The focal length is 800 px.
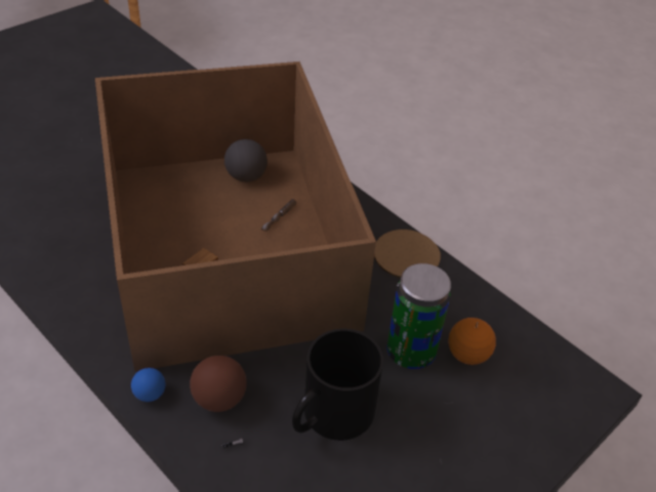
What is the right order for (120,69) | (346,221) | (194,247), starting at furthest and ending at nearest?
(120,69) → (194,247) → (346,221)

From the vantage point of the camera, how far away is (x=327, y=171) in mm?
1128

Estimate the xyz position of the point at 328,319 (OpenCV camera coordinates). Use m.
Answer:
(0.001, 0.095, 1.045)

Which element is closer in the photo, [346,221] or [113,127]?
[346,221]

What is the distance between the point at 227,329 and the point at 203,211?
277 mm

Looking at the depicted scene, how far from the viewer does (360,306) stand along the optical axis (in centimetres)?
104.4

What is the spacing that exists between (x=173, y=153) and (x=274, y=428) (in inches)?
20.36

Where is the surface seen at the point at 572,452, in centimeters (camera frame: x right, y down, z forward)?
(29.8, 25.2, 96.6)

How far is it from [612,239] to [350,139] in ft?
2.734

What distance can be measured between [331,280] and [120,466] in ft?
2.934

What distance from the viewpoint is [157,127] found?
1.246 meters

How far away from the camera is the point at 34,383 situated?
70.67 inches

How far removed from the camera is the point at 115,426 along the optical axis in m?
1.728

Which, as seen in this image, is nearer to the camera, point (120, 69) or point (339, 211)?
point (339, 211)

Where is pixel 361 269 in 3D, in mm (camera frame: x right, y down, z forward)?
(41, 28, 992)

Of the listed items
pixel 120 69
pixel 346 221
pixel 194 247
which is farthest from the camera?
pixel 120 69

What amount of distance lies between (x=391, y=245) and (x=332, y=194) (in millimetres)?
138

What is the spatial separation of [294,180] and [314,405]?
45.8 centimetres

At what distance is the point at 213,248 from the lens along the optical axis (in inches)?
46.22

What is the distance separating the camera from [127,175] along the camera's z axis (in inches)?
50.25

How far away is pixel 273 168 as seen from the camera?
1309mm

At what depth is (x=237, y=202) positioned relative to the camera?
1247mm
